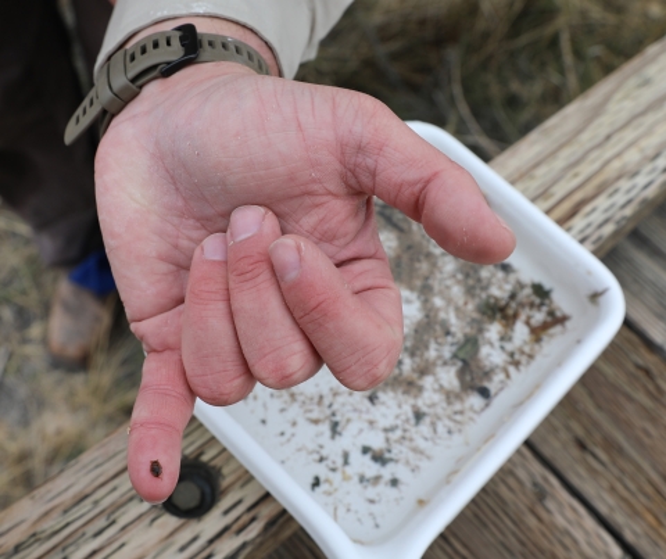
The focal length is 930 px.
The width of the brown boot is 0.11 m.
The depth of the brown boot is 1.28 m.
